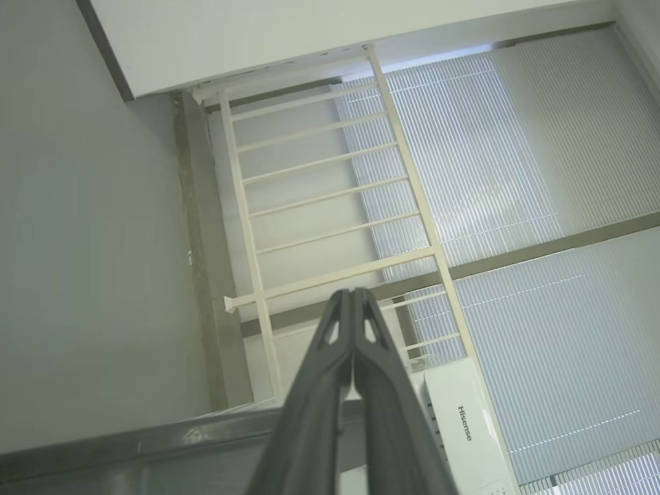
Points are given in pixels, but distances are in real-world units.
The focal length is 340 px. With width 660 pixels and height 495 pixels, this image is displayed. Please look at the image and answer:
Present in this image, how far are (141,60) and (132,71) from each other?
4.8 centimetres

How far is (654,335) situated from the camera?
1.33 meters

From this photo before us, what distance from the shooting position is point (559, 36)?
5.387 ft

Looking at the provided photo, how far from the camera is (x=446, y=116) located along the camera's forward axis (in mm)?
1608

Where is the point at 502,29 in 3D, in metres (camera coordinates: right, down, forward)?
(0.873, -1.113, 1.596)

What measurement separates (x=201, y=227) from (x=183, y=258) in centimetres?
13.2

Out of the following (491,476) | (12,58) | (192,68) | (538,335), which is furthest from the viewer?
(538,335)

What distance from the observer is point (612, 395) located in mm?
1290

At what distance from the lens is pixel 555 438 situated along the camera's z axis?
4.221ft

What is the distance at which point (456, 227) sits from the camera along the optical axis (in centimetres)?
151.4

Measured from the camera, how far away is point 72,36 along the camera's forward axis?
973mm

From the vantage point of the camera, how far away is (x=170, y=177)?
130.9 cm

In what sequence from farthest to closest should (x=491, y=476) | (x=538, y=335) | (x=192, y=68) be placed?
(x=538, y=335), (x=192, y=68), (x=491, y=476)

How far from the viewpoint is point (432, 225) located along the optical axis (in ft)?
4.51

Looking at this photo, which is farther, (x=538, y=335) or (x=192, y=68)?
(x=538, y=335)

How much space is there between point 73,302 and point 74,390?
183 mm

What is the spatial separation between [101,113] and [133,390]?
782 mm

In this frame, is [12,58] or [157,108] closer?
[12,58]

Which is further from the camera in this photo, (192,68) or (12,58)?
(192,68)

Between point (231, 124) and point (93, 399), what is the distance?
1.17 meters

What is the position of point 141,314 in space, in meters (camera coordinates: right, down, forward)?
(-0.514, 0.186, 0.971)

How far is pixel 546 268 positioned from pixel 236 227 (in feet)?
4.55

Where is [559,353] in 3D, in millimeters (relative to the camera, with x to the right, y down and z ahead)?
(982, 460, 1358)
